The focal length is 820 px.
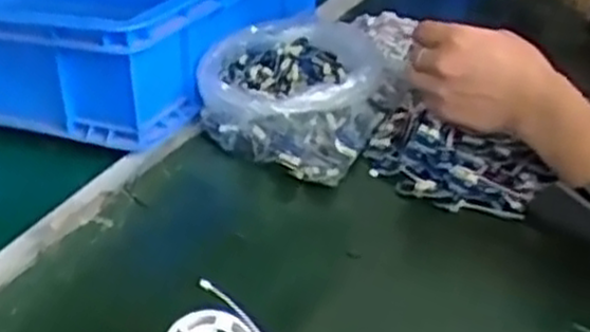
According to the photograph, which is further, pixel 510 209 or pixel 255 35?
pixel 255 35

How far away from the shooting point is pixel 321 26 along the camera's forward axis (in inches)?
35.00

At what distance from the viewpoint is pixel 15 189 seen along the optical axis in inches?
32.04

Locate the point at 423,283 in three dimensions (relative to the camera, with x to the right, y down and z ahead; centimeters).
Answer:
(8.7, 7.9, 57.1)

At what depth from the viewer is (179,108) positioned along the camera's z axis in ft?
2.481

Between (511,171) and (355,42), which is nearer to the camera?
(511,171)

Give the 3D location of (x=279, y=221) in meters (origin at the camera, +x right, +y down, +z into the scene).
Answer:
(-0.012, 0.043, 0.639)

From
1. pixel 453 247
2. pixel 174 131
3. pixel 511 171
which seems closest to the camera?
pixel 453 247

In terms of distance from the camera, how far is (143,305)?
0.534 m

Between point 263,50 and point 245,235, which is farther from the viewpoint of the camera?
point 263,50

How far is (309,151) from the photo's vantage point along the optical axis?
2.241 ft

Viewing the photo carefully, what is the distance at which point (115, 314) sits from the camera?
1.717ft

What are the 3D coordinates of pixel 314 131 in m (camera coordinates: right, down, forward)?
(0.016, -0.029, 0.699)

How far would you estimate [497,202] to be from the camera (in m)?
0.644

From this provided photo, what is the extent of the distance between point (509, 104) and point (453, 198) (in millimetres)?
84

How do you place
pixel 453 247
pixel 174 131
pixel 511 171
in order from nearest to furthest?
pixel 453 247 < pixel 511 171 < pixel 174 131

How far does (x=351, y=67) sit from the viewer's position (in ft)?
2.537

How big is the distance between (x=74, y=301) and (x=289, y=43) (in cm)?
41.8

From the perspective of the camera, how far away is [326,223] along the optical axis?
646 mm

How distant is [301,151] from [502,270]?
0.195 meters

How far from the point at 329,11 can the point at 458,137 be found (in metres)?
0.595

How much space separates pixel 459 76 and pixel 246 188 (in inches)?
7.79

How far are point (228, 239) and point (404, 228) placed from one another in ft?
0.427
